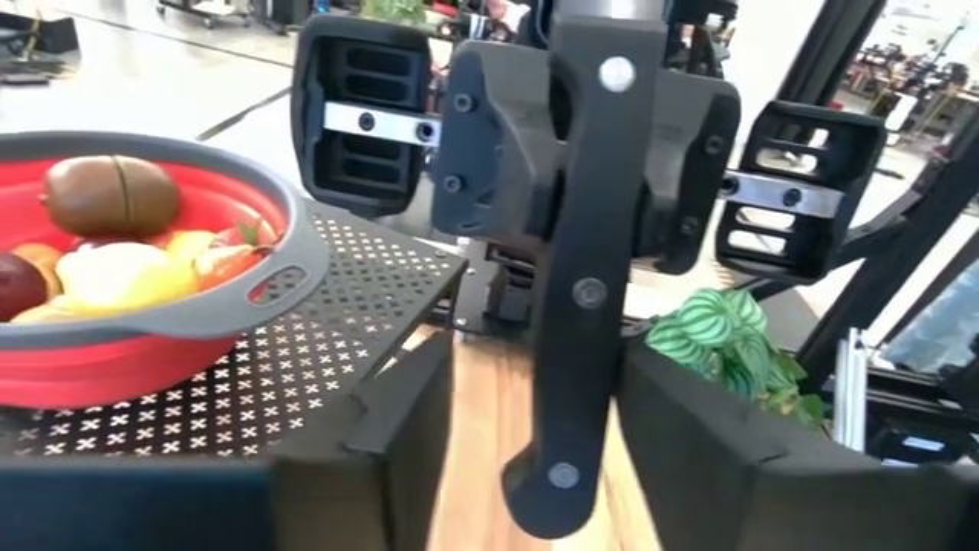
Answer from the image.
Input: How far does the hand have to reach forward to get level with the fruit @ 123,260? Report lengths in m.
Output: 0.098 m
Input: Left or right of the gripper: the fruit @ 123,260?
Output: left
